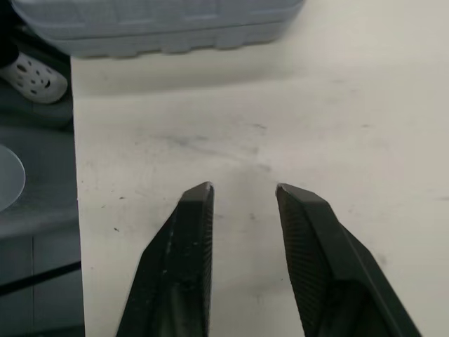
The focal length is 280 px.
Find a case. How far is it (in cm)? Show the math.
Position in the image: (155, 24)
Edges: (31, 29), (285, 29)
Size in pixels = 285 - 31 = 254 px
Real size ~ 11.1 cm
Distance = focal length * real size / size in pixels = 280 * 11.1 / 254 = 12.2 cm
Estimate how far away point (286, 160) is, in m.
0.137
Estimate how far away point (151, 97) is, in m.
0.139
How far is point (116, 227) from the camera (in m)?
0.130
